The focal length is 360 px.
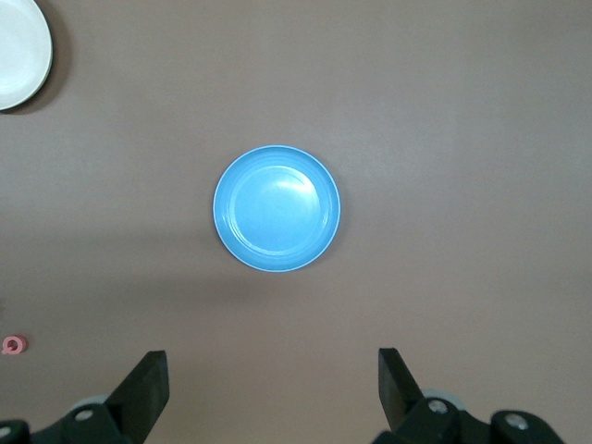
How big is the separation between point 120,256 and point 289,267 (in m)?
0.28

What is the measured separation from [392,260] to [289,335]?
21.3cm

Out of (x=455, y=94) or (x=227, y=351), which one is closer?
(x=455, y=94)

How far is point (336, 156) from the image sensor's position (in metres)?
0.57

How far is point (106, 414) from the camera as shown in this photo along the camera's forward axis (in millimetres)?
103

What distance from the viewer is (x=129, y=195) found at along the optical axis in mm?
577

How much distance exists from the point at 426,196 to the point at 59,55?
0.62 meters

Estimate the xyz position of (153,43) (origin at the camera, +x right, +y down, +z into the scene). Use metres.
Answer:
(-0.227, -0.283, 0.555)

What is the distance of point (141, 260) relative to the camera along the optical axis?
1.927ft

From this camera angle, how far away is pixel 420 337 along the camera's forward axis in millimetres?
604

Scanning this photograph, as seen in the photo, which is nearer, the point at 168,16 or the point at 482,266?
the point at 168,16

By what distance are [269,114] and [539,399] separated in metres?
0.67

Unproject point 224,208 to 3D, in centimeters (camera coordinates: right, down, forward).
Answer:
(-11.7, -2.4, 56.6)

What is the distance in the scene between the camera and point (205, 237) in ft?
1.92

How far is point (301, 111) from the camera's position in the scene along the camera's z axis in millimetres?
567

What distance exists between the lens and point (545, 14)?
0.55 m

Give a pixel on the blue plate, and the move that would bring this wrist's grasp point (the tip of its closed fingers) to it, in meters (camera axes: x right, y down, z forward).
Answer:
(276, 208), offset (-0.024, -0.084, 0.412)
